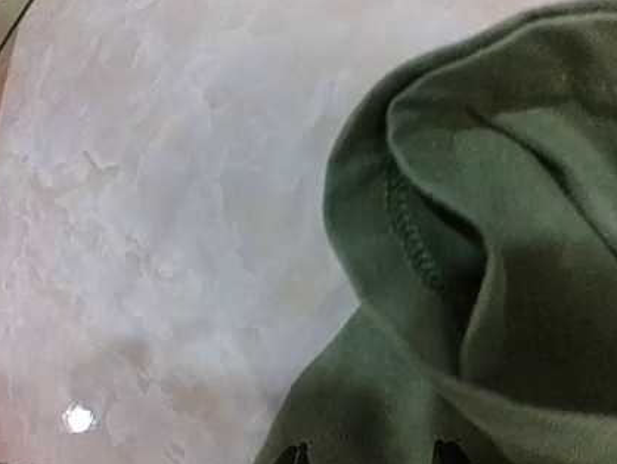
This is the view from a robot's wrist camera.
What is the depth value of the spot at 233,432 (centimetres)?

14.6 cm

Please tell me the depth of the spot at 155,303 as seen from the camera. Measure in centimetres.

16.8 cm

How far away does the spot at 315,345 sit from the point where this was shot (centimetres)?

13.7 cm

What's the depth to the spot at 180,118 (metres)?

0.174 m

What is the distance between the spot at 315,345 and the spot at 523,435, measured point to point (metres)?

0.083 m

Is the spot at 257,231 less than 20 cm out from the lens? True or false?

true

